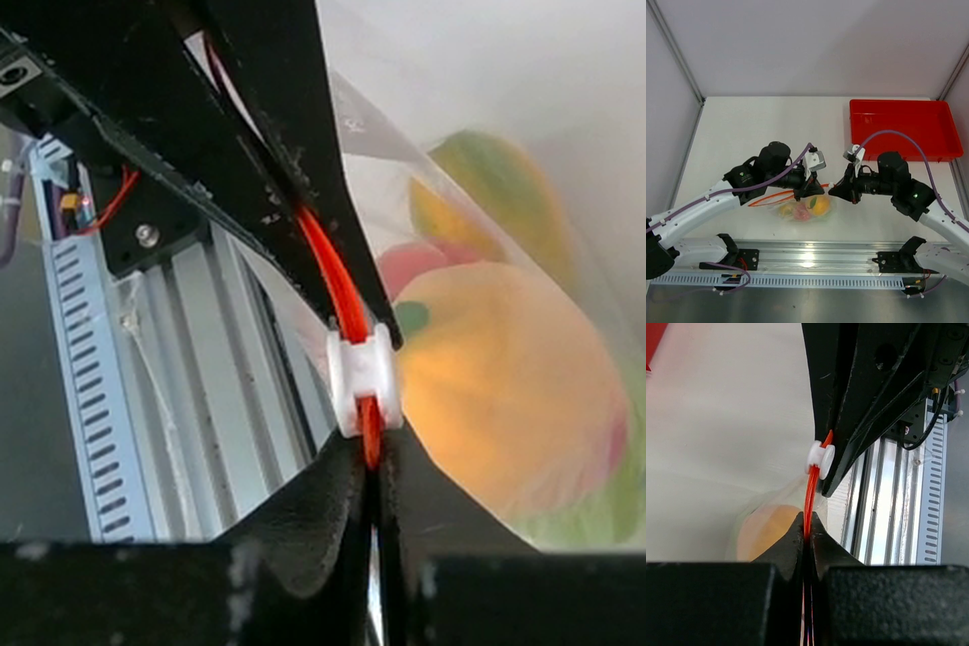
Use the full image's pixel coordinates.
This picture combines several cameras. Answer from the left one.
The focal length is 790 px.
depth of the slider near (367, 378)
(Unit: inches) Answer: ~5.3 inches
